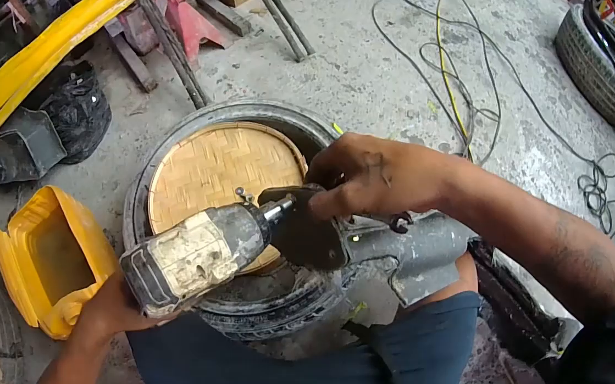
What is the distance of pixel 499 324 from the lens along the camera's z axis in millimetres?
789

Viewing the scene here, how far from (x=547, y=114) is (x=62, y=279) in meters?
1.891

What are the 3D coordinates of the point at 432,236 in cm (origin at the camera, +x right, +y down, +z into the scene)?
(16.7, 5.7, 42.2)

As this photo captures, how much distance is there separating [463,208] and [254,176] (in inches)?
19.70

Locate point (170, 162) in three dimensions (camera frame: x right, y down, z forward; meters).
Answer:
(-0.286, -0.063, 0.668)

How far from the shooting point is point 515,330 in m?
0.772

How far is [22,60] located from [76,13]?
0.277m

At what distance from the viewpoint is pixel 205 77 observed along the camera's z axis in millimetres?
1219

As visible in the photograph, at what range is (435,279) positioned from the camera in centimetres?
43.0

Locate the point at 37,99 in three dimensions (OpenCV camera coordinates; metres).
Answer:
(-1.073, -0.390, 1.005)

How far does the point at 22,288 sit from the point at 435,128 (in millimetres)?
1360

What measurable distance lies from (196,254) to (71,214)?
757mm

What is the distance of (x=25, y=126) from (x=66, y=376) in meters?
1.111

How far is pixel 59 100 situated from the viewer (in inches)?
39.34

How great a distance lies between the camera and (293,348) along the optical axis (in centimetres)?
83.4

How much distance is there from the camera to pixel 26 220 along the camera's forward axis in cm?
77.3

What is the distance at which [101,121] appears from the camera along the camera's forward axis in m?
1.064

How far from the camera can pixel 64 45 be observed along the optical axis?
89.5 cm
